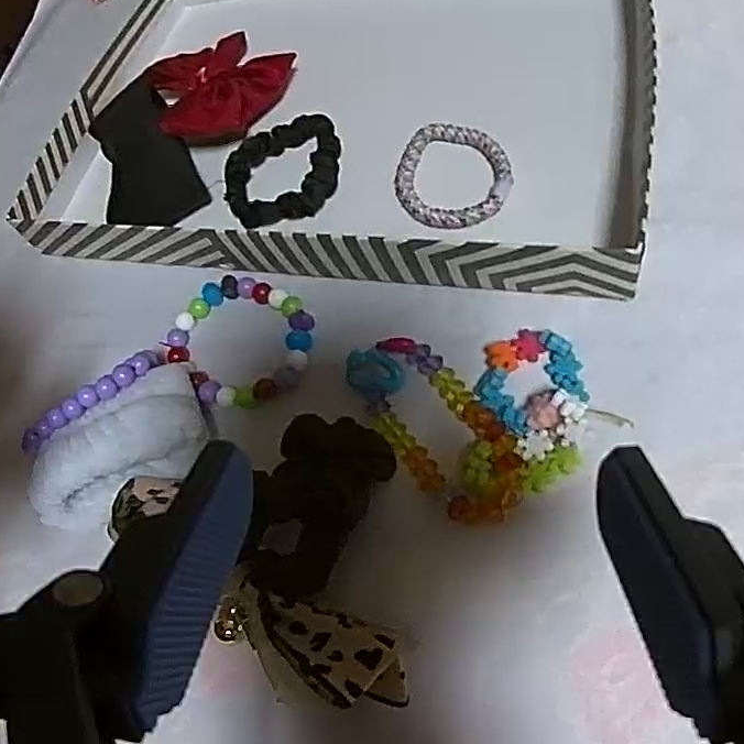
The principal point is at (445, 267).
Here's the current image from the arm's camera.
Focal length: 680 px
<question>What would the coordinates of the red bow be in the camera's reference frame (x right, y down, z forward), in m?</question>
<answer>(-0.106, -0.104, 0.349)</answer>
